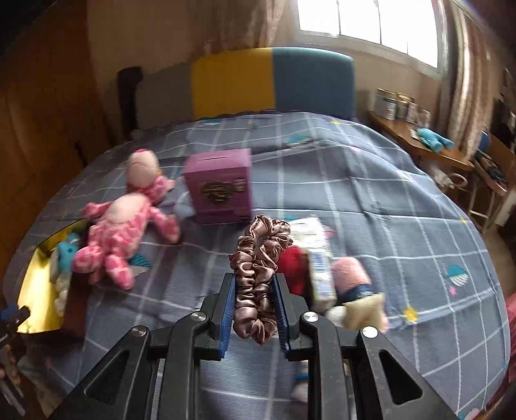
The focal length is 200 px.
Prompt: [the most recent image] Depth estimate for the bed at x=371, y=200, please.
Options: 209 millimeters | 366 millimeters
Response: 366 millimeters

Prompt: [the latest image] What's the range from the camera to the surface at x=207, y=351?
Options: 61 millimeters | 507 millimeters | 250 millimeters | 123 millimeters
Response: 61 millimeters

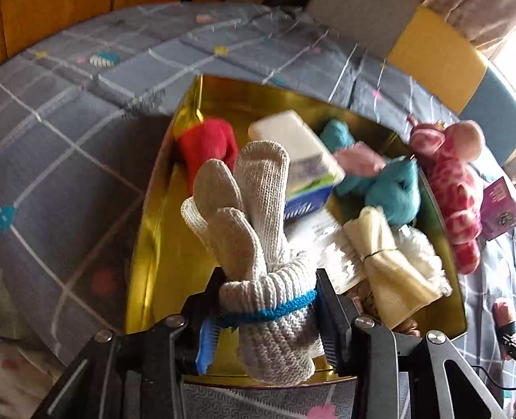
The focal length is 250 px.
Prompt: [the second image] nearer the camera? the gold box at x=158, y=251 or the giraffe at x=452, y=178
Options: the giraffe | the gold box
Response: the gold box

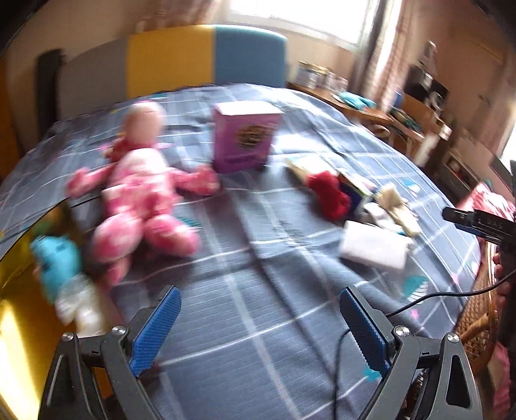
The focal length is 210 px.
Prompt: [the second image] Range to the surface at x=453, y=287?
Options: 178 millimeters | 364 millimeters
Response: 178 millimeters

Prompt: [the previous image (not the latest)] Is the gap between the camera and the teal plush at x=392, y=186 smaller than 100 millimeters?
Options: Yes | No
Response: No

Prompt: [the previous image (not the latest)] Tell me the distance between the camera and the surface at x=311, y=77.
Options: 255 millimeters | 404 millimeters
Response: 404 millimeters

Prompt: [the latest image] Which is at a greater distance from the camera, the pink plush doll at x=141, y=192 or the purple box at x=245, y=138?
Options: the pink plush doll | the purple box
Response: the purple box

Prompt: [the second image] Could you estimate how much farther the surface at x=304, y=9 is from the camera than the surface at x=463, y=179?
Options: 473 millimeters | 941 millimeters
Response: 473 millimeters

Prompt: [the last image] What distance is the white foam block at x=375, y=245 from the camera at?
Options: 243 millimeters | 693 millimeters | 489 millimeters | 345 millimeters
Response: 243 millimeters

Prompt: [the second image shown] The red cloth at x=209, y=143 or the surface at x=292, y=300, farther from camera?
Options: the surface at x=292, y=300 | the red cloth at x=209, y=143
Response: the red cloth at x=209, y=143

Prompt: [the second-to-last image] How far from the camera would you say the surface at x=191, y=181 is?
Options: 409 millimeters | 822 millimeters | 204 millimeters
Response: 204 millimeters

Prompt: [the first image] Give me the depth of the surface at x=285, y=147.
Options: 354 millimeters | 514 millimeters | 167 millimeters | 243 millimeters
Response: 514 millimeters

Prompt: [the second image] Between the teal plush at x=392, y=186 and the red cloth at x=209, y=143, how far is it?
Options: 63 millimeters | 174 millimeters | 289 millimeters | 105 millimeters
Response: 174 millimeters

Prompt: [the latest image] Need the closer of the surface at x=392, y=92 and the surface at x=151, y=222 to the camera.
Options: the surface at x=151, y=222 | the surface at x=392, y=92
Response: the surface at x=151, y=222

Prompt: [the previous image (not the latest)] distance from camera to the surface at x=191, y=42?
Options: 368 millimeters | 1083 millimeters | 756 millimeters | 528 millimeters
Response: 368 millimeters

